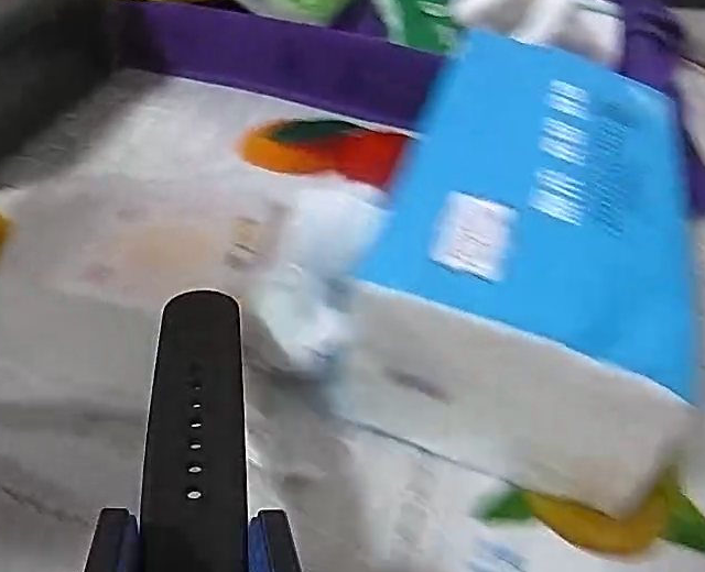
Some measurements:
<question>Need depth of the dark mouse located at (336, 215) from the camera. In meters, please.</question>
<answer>The camera can't see the dark mouse from here.</answer>
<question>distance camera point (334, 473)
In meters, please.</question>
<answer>Looks like 0.178 m.</answer>
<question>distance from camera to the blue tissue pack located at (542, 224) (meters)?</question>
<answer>0.168 m from the camera.</answer>
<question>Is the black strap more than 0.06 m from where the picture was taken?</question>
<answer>yep</answer>
